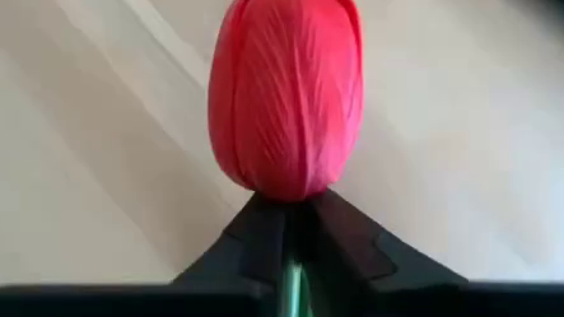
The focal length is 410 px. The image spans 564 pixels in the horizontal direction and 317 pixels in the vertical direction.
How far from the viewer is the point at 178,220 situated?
242 millimetres

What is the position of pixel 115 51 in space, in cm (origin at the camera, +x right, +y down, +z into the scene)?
(-10.8, -6.9, 25.5)

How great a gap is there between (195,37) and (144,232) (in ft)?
0.406

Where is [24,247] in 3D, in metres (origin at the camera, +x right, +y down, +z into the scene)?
(-0.161, 0.056, 0.247)

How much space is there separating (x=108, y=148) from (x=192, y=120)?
57 mm

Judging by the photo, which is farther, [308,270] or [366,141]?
[366,141]

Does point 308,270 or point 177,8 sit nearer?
point 308,270

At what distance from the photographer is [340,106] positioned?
0.305 feet

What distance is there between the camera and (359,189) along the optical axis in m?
0.238

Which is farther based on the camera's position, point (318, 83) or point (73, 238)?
point (73, 238)

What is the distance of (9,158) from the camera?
253 mm

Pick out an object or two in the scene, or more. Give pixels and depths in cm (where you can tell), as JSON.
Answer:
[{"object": "green stem", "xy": [290, 287]}, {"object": "red tulip", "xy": [285, 84], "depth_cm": 8.8}]

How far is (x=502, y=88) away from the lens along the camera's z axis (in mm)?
238

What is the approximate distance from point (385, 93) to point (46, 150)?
0.699 feet

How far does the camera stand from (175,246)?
0.241m

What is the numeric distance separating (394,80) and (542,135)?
0.271 ft

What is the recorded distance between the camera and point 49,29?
0.851 feet

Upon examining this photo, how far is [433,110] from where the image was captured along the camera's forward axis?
239mm
